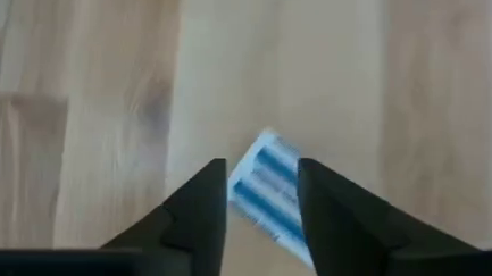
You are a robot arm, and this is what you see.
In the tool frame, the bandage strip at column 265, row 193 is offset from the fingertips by 3 mm right, 24 mm down and 30 mm forward.
